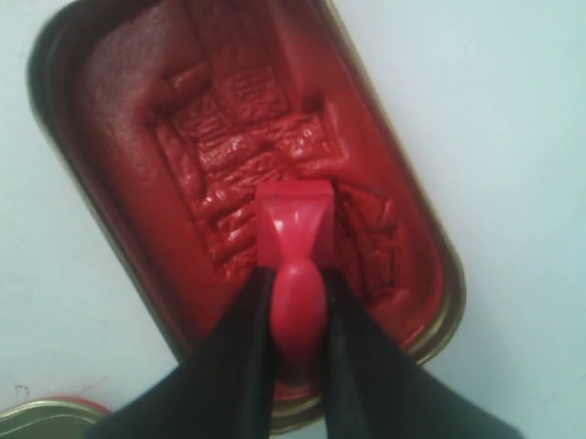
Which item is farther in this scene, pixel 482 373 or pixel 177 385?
pixel 482 373

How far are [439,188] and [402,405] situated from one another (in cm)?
8.3

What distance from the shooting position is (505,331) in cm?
14.1

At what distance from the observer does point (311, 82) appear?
11.8 cm

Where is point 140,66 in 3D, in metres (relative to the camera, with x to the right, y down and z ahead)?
(-0.039, -0.035, 0.118)

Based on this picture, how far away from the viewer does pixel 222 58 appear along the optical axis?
118mm

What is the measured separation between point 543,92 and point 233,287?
0.348ft

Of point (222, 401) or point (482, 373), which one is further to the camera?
point (482, 373)

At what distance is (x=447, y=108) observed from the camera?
0.436 feet

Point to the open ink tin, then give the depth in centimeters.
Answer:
(129, 110), 11.8 centimeters

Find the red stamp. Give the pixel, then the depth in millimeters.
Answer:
[293,219], 103 millimeters

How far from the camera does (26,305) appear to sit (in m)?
0.13

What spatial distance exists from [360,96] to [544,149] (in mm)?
60

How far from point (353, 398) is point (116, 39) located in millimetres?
106

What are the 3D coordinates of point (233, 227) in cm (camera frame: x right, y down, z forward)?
(-1.6, 0.7, 12.2)

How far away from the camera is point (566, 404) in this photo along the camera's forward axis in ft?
0.47

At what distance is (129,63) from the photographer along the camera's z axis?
4.68 inches

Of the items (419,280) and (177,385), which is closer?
(177,385)

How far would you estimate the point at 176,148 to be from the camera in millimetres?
119
